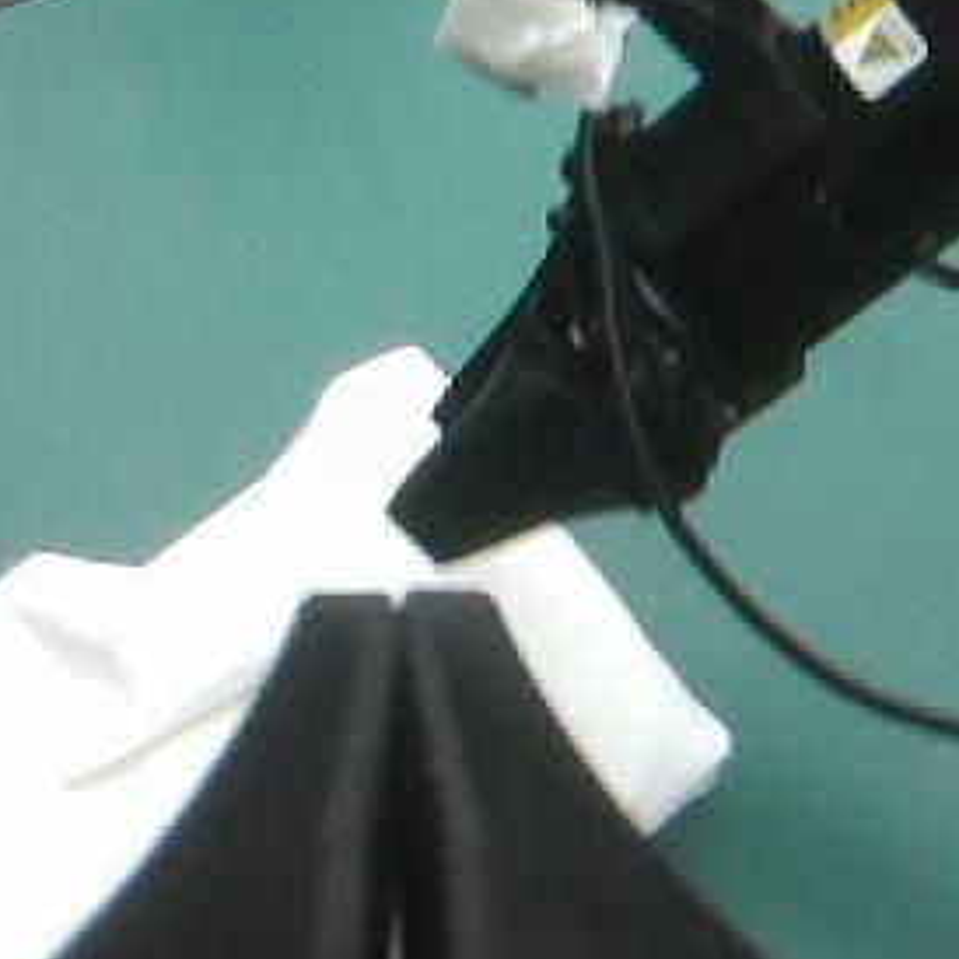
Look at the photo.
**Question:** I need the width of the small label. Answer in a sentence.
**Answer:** To grasp the small label, the gripper must open about 1.7 cm.

